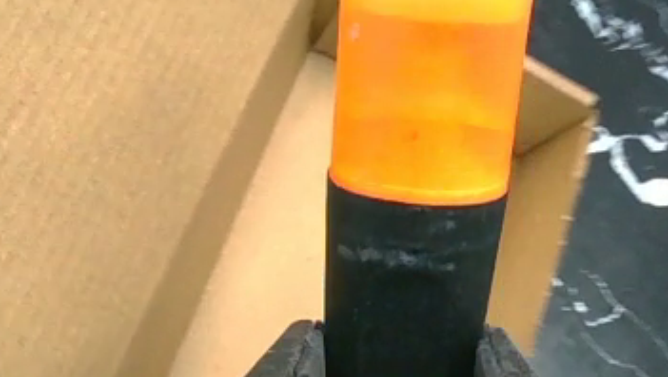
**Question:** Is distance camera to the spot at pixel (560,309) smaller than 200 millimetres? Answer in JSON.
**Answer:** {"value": false}

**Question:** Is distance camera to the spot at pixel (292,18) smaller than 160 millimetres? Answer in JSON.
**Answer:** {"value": false}

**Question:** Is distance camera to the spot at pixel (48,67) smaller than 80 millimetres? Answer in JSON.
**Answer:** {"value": false}

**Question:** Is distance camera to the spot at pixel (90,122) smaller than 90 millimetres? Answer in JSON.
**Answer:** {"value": false}

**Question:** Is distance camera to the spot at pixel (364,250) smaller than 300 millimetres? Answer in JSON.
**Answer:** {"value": true}

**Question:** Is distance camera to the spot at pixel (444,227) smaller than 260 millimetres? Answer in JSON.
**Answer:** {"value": true}

